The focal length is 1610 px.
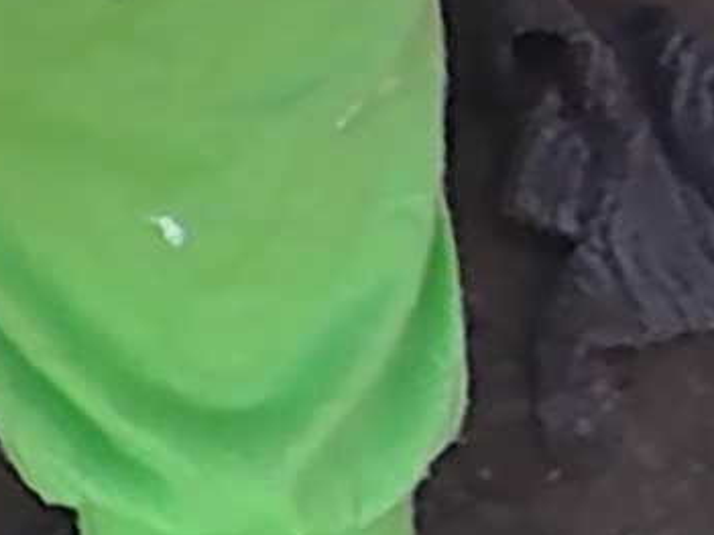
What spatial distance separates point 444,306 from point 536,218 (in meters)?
0.165

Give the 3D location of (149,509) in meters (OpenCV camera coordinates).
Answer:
(-0.033, 0.038, 0.254)

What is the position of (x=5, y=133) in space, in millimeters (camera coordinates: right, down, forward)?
(-55, -21, 247)

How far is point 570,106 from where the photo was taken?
0.451 metres

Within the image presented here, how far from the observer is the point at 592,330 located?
1.367 ft

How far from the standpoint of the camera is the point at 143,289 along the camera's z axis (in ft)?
0.832

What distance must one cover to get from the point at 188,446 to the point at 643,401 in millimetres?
198

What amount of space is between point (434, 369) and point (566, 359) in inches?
5.88

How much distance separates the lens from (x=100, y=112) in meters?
0.240

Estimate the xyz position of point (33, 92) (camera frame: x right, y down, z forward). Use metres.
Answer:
(-0.049, -0.027, 0.242)

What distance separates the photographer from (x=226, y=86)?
235 millimetres

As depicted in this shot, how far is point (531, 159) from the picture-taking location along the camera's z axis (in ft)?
1.432

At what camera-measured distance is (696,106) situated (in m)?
0.455

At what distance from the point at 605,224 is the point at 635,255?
0.037ft

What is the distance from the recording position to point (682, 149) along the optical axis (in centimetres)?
45.3

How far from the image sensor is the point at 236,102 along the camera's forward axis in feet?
0.777
